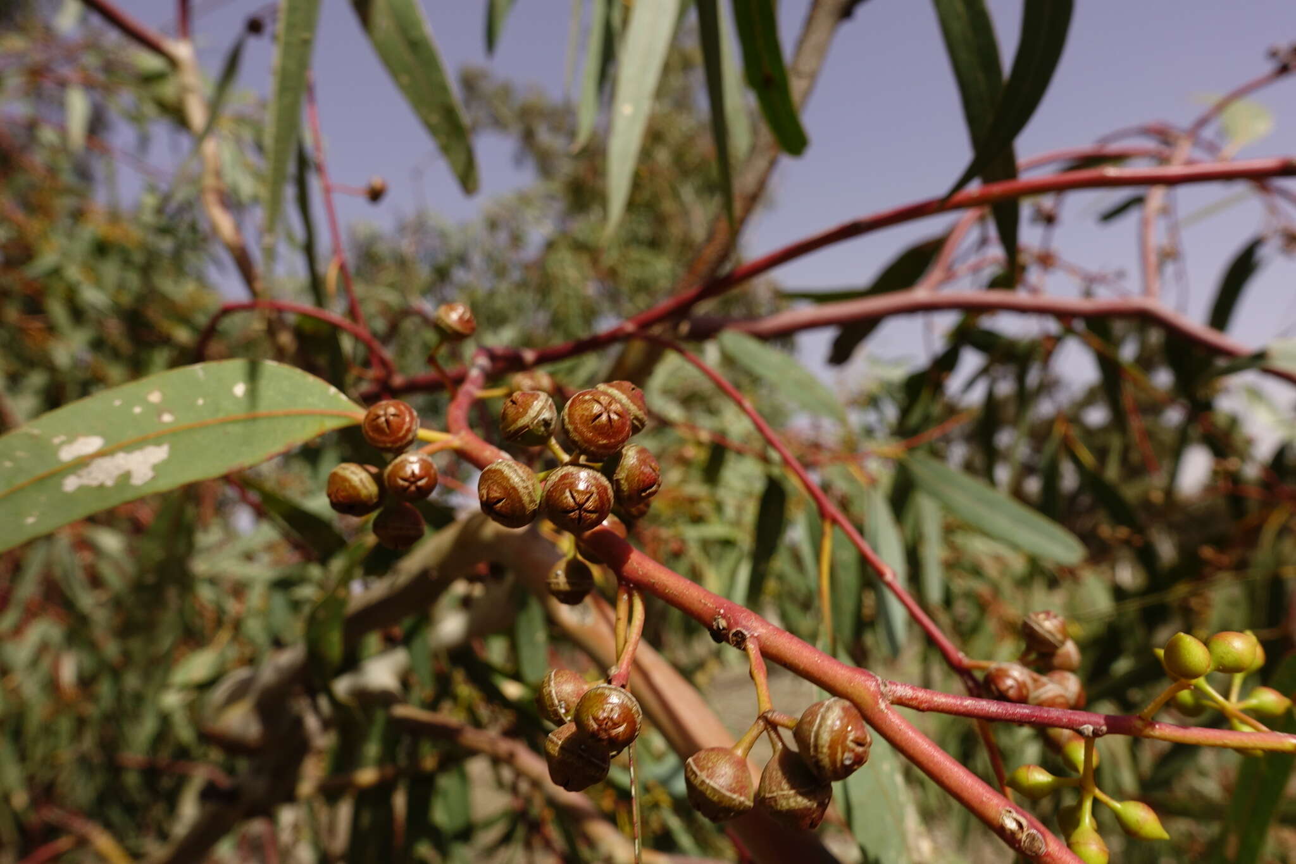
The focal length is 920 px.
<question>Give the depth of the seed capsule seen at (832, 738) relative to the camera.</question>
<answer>Maybe 0.08 m.</answer>
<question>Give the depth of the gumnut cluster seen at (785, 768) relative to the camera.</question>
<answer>Maybe 0.08 m.</answer>
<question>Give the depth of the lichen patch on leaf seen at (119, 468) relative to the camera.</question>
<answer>Maybe 0.12 m.</answer>
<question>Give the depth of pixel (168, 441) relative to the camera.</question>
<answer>Maybe 0.12 m.</answer>
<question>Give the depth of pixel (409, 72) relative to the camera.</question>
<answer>Maybe 0.18 m.</answer>
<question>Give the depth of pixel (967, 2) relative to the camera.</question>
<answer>Maybe 0.16 m.</answer>
